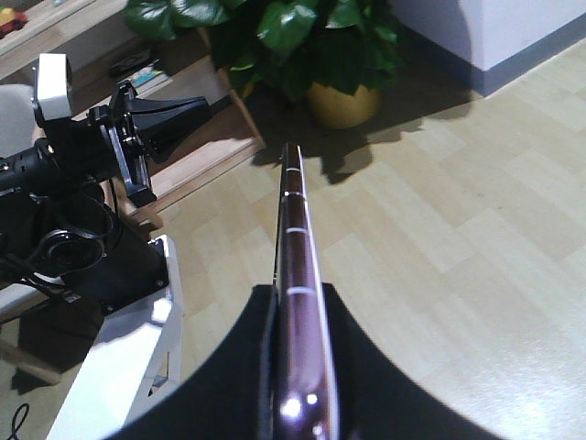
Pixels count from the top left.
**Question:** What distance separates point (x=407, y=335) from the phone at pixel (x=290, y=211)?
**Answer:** About 3.8 ft

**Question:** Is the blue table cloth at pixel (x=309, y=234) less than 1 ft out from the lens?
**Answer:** No blue table cloth visible

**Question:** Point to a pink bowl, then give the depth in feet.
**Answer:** Pink bowl not visible

